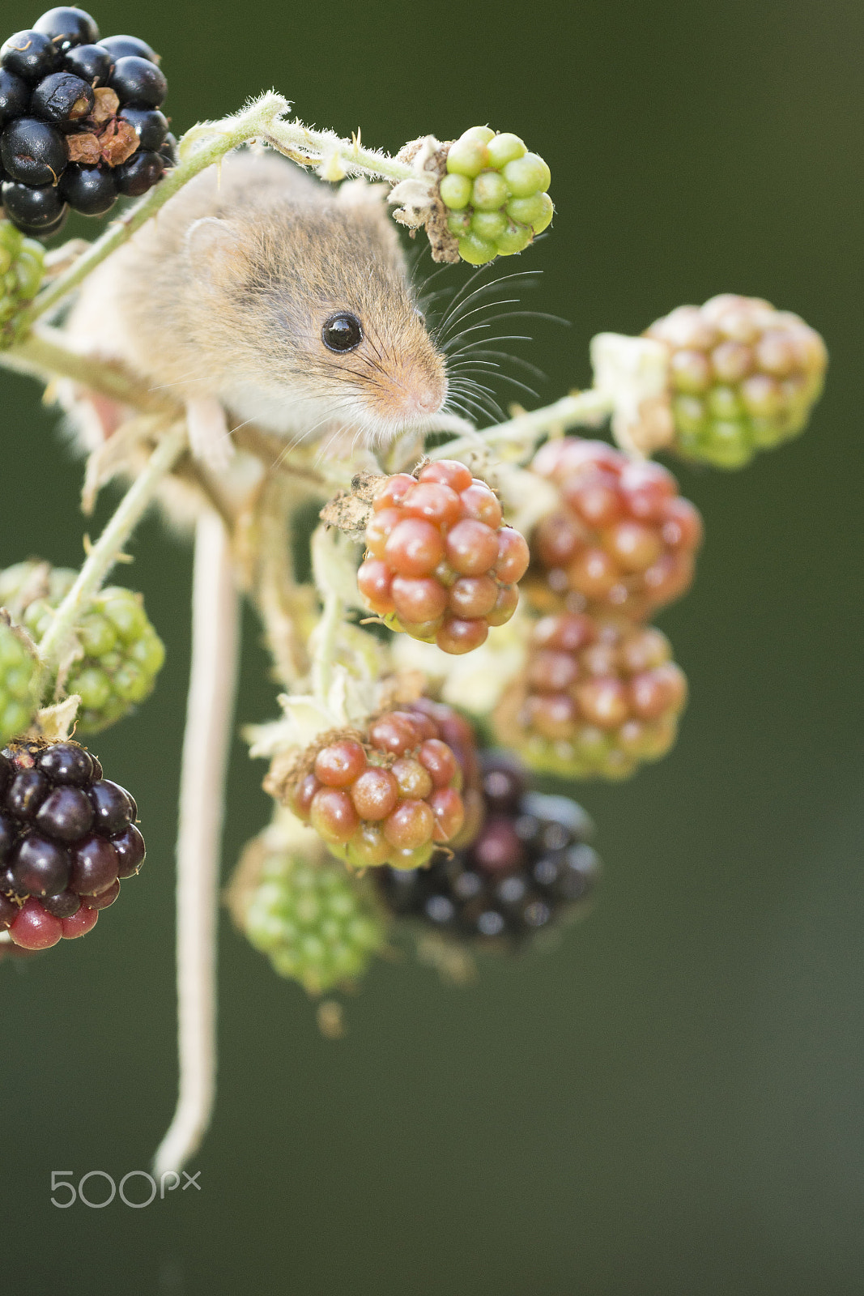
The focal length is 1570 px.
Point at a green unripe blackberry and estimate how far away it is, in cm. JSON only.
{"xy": [738, 376], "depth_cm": 17.3}
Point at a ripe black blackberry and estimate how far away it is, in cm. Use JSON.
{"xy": [503, 867], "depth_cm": 19.0}
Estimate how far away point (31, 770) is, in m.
0.125
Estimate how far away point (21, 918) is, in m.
0.125
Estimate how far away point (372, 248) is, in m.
0.140
